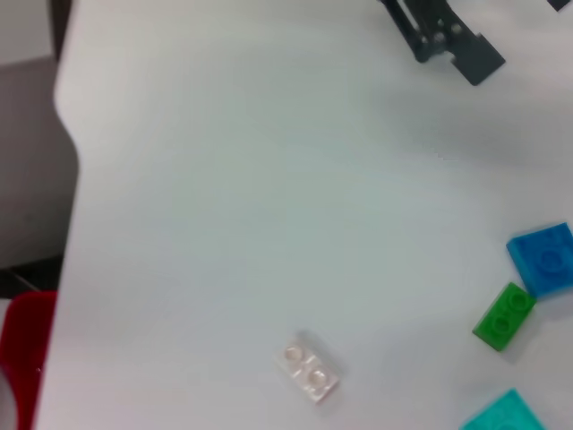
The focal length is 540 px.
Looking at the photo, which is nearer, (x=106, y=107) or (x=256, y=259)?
(x=256, y=259)

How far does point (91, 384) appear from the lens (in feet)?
0.892

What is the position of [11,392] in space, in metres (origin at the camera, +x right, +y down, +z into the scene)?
(-0.350, 0.219, 0.681)

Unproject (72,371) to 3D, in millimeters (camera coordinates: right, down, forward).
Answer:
(-111, 78, 275)

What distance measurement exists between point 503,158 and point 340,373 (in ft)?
0.512

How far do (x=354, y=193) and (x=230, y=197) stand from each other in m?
0.072

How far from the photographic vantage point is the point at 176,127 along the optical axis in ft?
1.095

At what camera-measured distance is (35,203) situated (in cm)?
83.8

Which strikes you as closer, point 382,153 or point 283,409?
point 283,409

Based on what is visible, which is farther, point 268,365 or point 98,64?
point 98,64

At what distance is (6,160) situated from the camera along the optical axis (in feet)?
2.408

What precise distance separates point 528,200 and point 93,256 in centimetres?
24.3

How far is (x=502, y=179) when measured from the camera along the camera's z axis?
0.312 m

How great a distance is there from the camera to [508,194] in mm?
308

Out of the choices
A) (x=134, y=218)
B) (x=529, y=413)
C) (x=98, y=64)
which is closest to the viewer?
(x=529, y=413)

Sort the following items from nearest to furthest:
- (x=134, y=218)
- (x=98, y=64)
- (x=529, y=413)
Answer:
1. (x=529, y=413)
2. (x=134, y=218)
3. (x=98, y=64)

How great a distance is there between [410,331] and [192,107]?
187 millimetres

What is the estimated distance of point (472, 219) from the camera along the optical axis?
302 millimetres

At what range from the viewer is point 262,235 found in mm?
303

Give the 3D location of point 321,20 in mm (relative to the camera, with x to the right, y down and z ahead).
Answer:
(20, -131, 364)

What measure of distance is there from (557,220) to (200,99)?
0.724 ft

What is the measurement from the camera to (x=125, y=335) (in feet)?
0.924

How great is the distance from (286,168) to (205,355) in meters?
0.115
